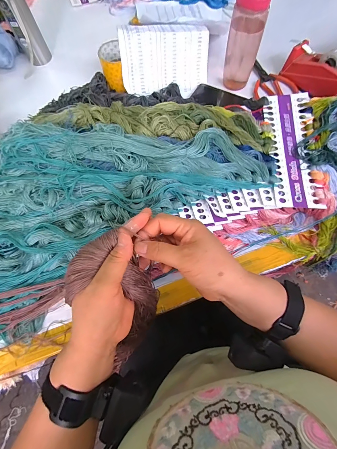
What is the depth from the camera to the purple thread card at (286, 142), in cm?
42.3
